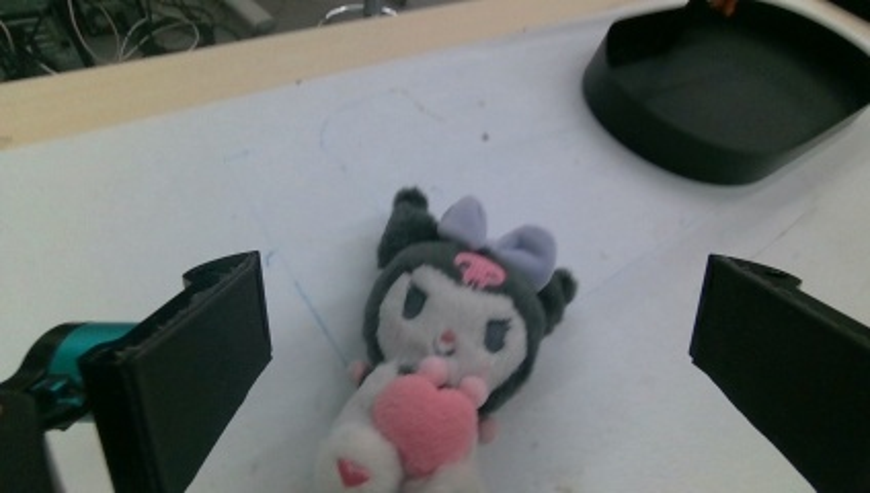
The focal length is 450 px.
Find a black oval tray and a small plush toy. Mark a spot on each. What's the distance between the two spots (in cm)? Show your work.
Black oval tray: at (717, 91), depth ≈ 36.1 cm
Small plush toy: at (472, 292), depth ≈ 14.7 cm
Gap across the image ≈ 26.0 cm
Depth gap = 36.1 − 14.7 = 21.4 cm
Distance = √(gap across the image² + depth gap²) = √(26.0² + 21.4²) = 33.7 cm
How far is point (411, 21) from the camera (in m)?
0.373
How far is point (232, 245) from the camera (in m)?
0.202
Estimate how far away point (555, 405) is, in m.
0.184
